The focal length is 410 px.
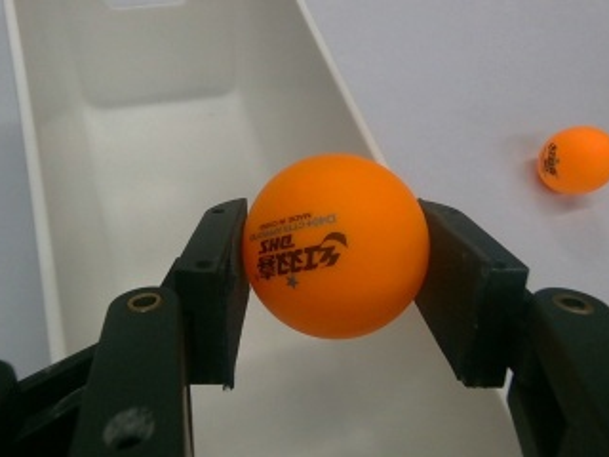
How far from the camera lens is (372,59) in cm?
28.8

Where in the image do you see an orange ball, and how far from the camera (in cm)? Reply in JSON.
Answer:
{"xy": [333, 246], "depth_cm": 7.9}

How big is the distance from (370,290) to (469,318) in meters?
0.019

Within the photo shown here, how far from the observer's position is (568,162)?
24.2 cm

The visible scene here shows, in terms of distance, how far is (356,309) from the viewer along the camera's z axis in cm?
8.0

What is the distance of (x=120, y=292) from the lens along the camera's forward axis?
184 millimetres

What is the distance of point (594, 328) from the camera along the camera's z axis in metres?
0.066

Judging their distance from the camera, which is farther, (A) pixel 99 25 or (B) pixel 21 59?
(A) pixel 99 25

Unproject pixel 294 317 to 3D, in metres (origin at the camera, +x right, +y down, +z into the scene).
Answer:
(-0.002, 0.018, 0.084)

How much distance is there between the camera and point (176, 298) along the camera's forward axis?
7.2 centimetres

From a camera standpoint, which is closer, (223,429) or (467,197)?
(223,429)

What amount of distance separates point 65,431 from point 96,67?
0.636ft

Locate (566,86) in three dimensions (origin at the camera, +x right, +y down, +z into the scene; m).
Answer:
(0.195, -0.106, 0.315)

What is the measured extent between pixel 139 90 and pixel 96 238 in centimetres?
8.9

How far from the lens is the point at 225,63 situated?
8.97 inches

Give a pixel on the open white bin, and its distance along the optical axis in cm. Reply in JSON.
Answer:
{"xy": [170, 143], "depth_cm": 22.3}

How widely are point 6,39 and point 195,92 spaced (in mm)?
118

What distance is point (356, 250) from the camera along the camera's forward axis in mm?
79

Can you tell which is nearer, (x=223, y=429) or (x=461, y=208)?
(x=223, y=429)
